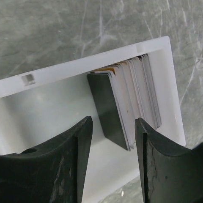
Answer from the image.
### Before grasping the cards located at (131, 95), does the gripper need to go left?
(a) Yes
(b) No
(b) No

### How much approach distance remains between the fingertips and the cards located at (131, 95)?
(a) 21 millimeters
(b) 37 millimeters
(b) 37 millimeters

